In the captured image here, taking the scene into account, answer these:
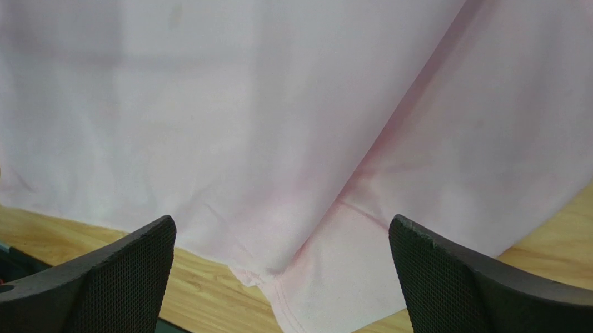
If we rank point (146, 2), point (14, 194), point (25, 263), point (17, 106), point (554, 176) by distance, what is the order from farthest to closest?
point (25, 263) > point (14, 194) > point (17, 106) > point (146, 2) > point (554, 176)

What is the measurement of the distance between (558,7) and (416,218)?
0.119 m

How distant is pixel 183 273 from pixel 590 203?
28.8 centimetres

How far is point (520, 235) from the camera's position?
188 mm

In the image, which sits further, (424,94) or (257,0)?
(257,0)

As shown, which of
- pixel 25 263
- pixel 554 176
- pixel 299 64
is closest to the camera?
pixel 554 176

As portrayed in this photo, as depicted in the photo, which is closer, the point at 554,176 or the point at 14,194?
the point at 554,176

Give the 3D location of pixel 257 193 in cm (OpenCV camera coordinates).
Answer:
(-2.8, 1.9, 25.2)

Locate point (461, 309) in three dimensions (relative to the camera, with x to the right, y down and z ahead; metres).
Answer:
(0.041, 0.036, 0.088)

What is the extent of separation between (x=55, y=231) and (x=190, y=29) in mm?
294

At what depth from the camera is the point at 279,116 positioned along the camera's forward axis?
0.228 meters

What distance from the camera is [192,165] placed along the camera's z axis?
271mm

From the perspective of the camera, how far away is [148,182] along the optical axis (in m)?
0.297

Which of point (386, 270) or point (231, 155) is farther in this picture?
point (231, 155)

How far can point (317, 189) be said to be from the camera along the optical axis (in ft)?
0.759

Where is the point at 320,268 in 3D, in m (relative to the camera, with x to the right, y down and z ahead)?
(0.016, 0.071, 0.248)

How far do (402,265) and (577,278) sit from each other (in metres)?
0.116

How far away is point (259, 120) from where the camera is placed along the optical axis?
23.5 cm

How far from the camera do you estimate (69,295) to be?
73mm

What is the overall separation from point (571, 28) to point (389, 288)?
16.6cm

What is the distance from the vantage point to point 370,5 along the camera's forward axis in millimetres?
187

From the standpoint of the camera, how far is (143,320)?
11.1cm

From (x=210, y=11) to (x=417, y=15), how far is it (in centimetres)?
12.6
